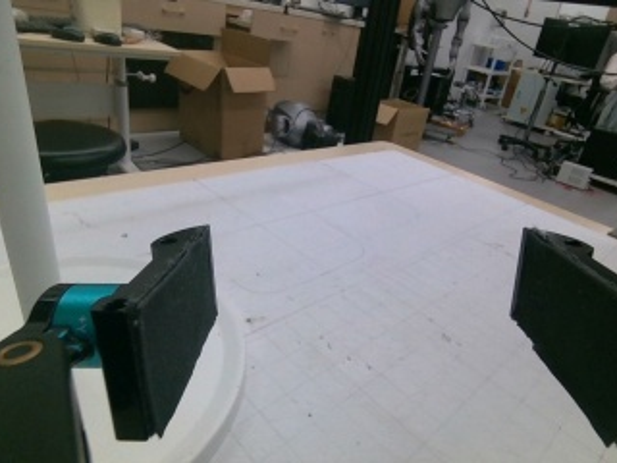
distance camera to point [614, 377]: 6.6 centimeters
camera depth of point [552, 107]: 371.5 centimeters
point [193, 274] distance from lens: 8.6 centimeters
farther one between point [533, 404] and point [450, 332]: point [450, 332]
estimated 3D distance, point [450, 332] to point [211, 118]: 217.0 centimeters
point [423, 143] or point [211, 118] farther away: point [423, 143]
